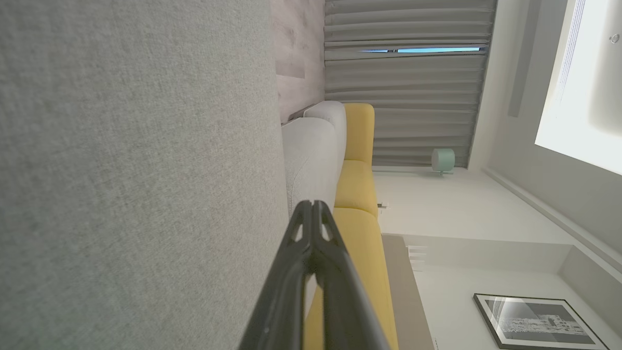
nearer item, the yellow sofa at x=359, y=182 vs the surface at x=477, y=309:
The surface at x=477, y=309
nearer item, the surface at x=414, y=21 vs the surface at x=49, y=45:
The surface at x=49, y=45
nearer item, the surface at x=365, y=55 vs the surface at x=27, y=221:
The surface at x=27, y=221
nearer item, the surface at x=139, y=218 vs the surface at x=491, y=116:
The surface at x=139, y=218
